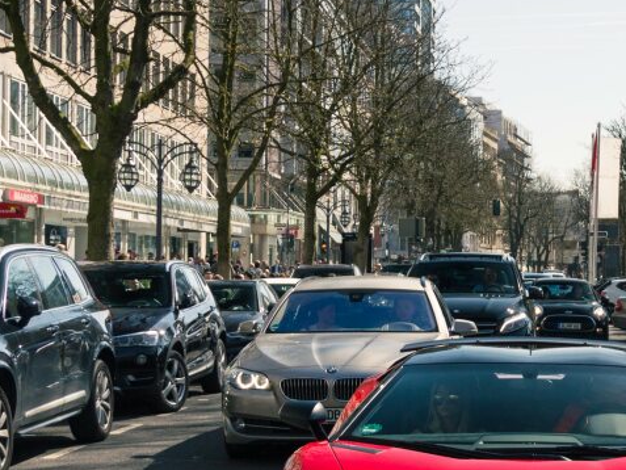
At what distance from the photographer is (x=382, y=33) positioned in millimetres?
52590

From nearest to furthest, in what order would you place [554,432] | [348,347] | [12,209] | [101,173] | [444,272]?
[554,432] < [348,347] < [444,272] < [101,173] < [12,209]

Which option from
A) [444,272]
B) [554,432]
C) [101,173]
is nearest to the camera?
[554,432]

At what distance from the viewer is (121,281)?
19820 millimetres

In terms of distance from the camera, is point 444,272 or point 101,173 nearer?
point 444,272

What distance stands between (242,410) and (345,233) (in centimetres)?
5323

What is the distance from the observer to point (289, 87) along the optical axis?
42929mm

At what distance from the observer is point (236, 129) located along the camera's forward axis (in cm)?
3654

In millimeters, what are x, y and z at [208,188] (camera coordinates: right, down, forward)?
(-5199, -2329, 77720)

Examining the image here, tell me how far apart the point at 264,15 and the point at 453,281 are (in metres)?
28.8

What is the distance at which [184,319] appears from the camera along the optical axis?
19.5m

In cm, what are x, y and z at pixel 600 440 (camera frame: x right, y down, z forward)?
(127, 91, 659)

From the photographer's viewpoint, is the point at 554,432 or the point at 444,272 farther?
the point at 444,272

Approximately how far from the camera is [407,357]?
7719 millimetres

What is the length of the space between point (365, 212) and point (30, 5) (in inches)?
567

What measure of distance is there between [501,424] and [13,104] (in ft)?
150

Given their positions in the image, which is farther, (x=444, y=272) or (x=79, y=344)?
(x=444, y=272)

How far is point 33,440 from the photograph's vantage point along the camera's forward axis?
1570 cm

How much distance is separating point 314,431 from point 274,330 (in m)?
6.48

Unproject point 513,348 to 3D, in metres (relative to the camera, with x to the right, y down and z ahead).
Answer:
(1.03, 0.59, 7.74)

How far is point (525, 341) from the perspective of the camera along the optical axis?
25.9 ft

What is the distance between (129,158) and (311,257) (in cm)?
775

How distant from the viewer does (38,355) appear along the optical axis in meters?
13.1
